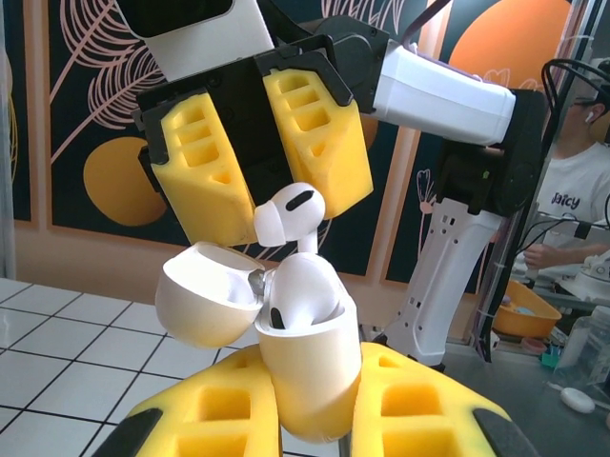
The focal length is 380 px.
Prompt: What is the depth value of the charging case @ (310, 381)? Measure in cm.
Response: 7.2 centimeters

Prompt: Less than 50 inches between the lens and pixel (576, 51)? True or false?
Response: true

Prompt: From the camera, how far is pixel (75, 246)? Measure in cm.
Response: 78.3 centimeters

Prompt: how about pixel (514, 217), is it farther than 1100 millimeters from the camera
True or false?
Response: false

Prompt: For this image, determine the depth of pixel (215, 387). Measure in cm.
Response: 7.1 centimeters

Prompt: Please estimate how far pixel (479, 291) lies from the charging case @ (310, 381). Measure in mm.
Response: 819 millimeters

